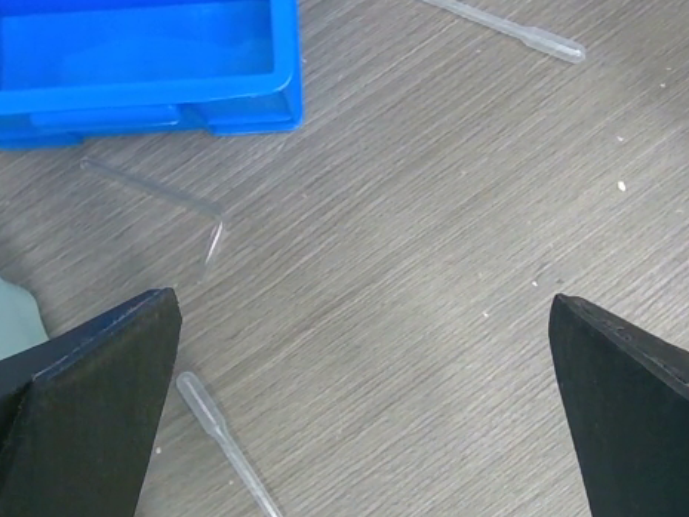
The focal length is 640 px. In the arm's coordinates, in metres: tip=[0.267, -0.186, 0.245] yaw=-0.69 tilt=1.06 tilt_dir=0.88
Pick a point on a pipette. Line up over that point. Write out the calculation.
Pipette: at (537, 39)
Spot straight below the gripper: (368, 330)
Offset right in the image ≈ 0.106 m
Offset up in the image ≈ 0.178 m
Image right, in the arm's axes = (cos(yaw), sin(yaw)) = (cos(-0.69), sin(-0.69)) = (0.771, -0.637)
Image up, in the arm's axes = (-sin(yaw), cos(yaw)) = (0.637, 0.771)
Move = offset right × image right + offset up × image up = 0.106 × (0.771, -0.637) + 0.178 × (0.637, 0.771) = (0.195, 0.070) m
New position = tip + move = (0.267, -0.186) + (0.195, 0.070) = (0.462, -0.116) m
Length of the move = √(0.195² + 0.070²) = 0.207 m
Already lined up (within 0.02 m)? 0.207 ≥ 0.02, so no
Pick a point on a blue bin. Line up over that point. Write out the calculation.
Blue bin: at (97, 11)
Spot straight below the gripper: (368, 330)
Offset right in the image ≈ -0.167 m
Offset up in the image ≈ 0.196 m
Image right, in the arm's axes = (cos(yaw), sin(yaw)) = (cos(-0.69), sin(-0.69)) = (0.771, -0.637)
Image up, in the arm's axes = (-sin(yaw), cos(yaw)) = (0.637, 0.771)
Move = offset right × image right + offset up × image up = -0.167 × (0.771, -0.637) + 0.196 × (0.637, 0.771) = (-0.004, 0.257) m
New position = tip + move = (0.267, -0.186) + (-0.004, 0.257) = (0.263, 0.071) m
Length of the move = √((-0.004)² + 0.257²) = 0.257 m
Already lined up (within 0.02 m)? 0.257 ≥ 0.02, so no
